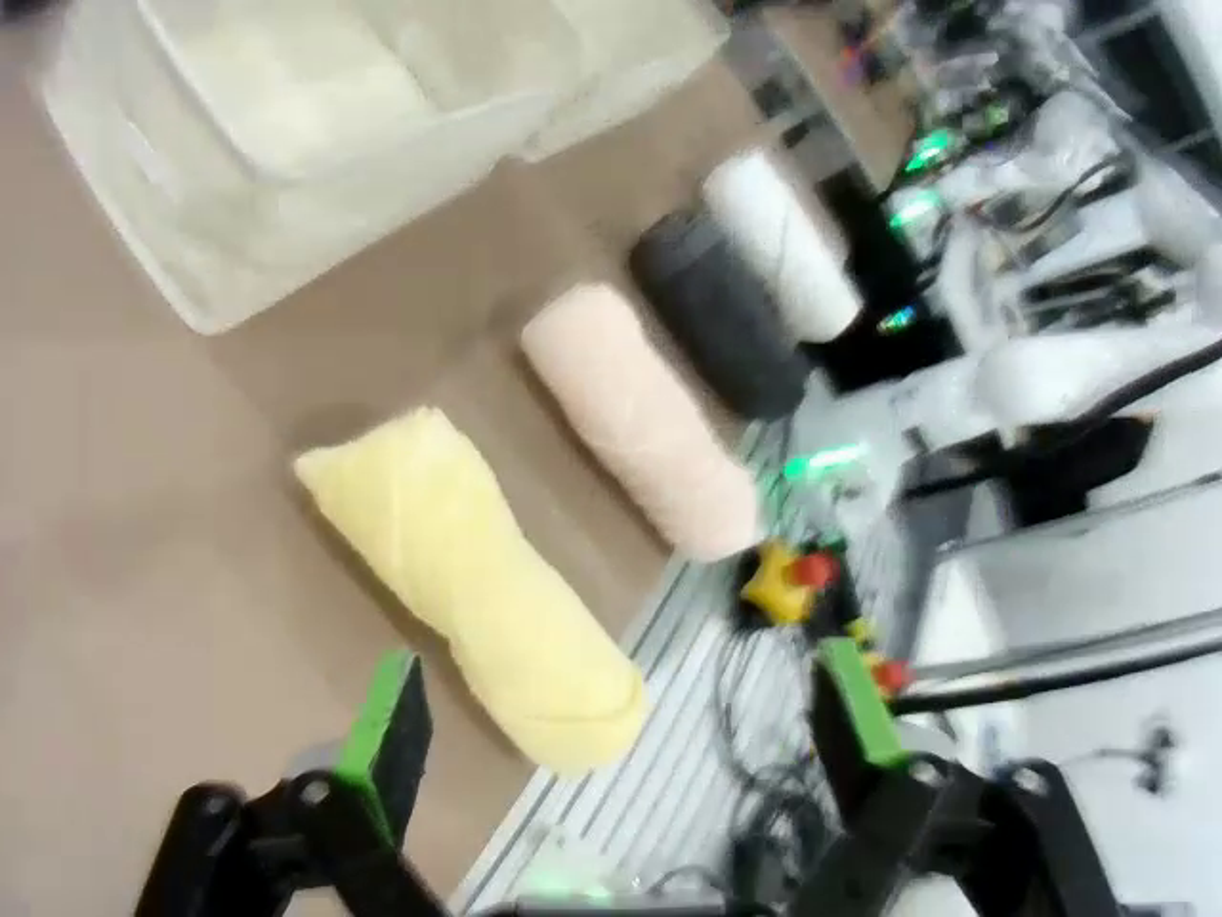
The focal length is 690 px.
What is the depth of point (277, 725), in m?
0.297
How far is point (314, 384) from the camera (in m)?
0.359
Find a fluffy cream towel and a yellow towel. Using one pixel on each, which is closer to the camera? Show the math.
Fluffy cream towel: pixel (625, 402), depth ≈ 45.0 cm
Yellow towel: pixel (409, 491), depth ≈ 31.8 cm
Depths: 31.8 < 45.0
Closer: yellow towel
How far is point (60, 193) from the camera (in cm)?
27.0
